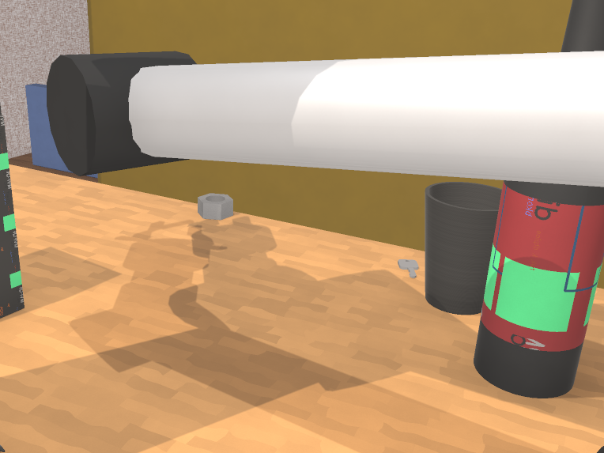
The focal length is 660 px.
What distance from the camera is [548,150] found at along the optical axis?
0.29 metres

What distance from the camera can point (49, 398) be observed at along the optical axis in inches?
17.77

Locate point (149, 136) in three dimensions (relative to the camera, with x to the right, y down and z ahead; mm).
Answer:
(-99, -58, 425)

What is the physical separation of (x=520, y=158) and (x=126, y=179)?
38.22 inches

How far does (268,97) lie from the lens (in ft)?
1.20

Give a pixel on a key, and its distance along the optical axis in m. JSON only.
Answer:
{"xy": [409, 266], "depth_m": 0.685}

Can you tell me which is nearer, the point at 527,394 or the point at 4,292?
the point at 527,394

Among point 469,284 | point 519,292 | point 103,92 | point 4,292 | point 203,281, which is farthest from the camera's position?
point 203,281

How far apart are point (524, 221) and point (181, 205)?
1.617 ft

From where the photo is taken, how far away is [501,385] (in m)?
0.49

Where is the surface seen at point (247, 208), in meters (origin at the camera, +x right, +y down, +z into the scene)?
(-0.090, -0.030, 1.090)

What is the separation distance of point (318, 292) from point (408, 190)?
15.11 inches

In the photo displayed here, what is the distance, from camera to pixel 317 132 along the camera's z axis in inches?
13.93

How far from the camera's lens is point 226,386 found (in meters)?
0.48

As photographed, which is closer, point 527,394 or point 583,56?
point 583,56

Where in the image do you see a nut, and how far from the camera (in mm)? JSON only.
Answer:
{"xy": [215, 206], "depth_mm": 788}

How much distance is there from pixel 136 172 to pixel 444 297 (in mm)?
727

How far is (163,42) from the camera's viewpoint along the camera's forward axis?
1.06 meters

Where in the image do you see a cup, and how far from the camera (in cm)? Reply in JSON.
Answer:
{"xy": [458, 244], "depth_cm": 56.7}

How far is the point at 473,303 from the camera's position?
1.947 feet
